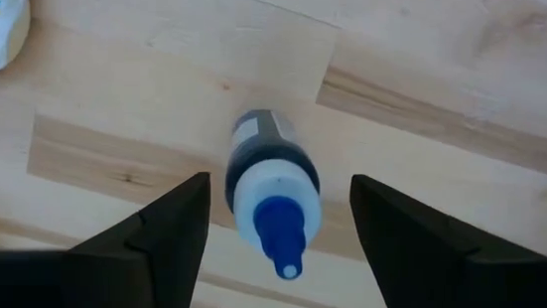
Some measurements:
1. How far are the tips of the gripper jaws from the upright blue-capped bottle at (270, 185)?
Something like 0.5 inches.
